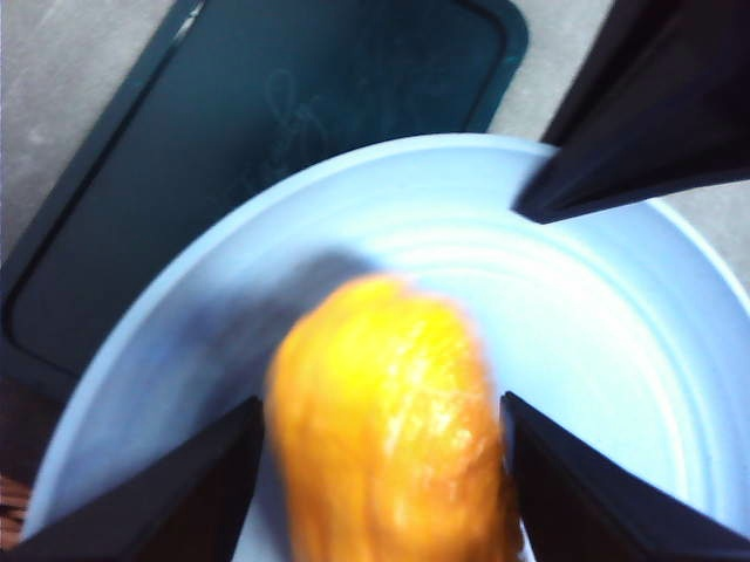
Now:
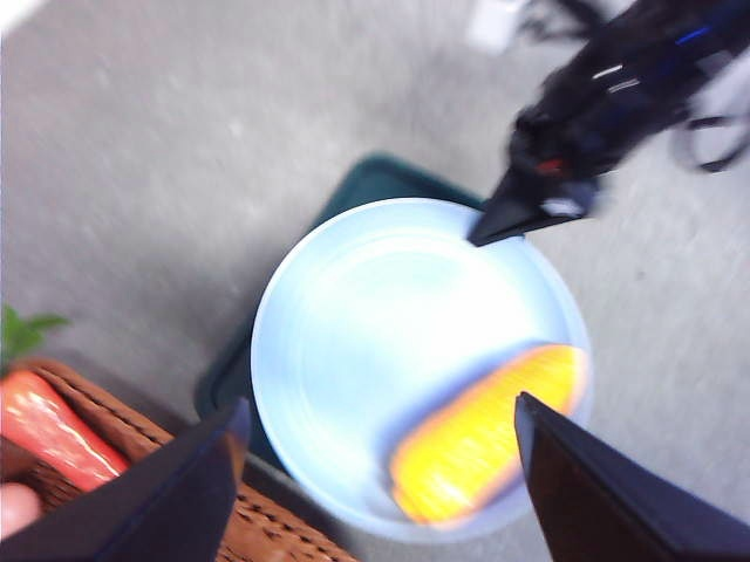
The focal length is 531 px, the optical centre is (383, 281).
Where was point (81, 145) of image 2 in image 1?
out of view
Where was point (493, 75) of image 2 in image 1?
out of view
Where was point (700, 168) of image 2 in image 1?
out of view
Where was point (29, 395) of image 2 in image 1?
out of view
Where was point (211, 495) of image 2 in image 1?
on the gripper
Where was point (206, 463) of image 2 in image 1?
on the gripper
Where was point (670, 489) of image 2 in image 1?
on the gripper
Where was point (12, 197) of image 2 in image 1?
out of view
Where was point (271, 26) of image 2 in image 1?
out of view
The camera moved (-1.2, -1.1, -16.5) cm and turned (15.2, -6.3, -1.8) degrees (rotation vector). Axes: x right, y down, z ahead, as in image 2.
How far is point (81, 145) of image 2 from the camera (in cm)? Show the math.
Same point in image 1: out of view, so can't triangulate
Depth by eye ≈ 50.6 cm
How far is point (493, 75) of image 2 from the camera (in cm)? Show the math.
Same point in image 1: out of view, so can't triangulate
Depth by eye ≈ 53.8 cm
